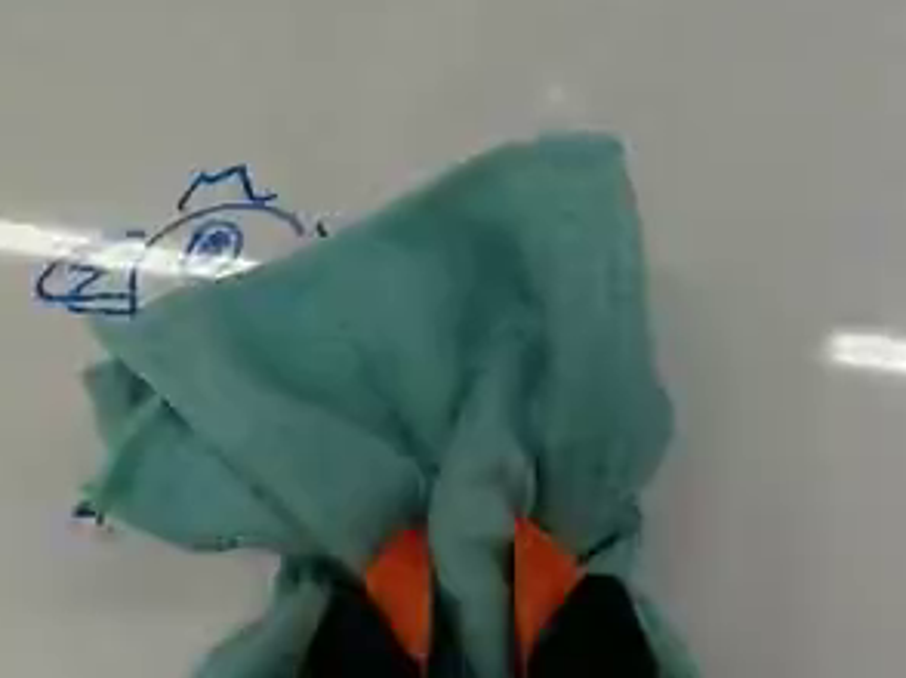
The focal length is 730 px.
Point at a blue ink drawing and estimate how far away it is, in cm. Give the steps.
Location: (226, 229)
Endpoints: (37, 295), (274, 200)
Size in pixels = √((274 − 37)² + (295 − 200)²) = 255 px
Real size ≈ 8.4 cm
Depth = focal length × real size / size in pixels = 730 × 8.4 / 255 = 24.0 cm
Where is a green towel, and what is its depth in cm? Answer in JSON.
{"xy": [445, 362], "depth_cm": 17.9}
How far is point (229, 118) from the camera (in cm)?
25.5
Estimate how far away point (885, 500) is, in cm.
20.4
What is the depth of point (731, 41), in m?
0.248
